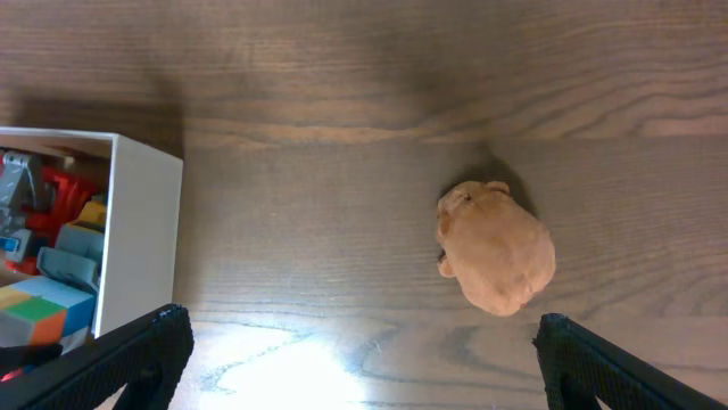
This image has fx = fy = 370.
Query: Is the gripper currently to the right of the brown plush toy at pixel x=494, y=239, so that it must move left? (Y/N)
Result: N
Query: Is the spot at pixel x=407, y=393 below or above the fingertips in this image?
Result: below
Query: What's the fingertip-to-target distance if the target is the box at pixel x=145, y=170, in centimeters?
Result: around 27.7 cm
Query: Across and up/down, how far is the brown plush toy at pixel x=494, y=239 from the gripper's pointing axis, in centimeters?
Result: 10.1 cm to the right, then 7.2 cm down
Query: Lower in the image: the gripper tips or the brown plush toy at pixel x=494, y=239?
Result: the gripper tips
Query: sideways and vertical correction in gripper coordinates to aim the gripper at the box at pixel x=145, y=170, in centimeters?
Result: 17.7 cm to the left, then 2.9 cm down
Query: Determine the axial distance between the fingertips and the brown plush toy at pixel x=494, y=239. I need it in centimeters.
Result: around 17.5 cm
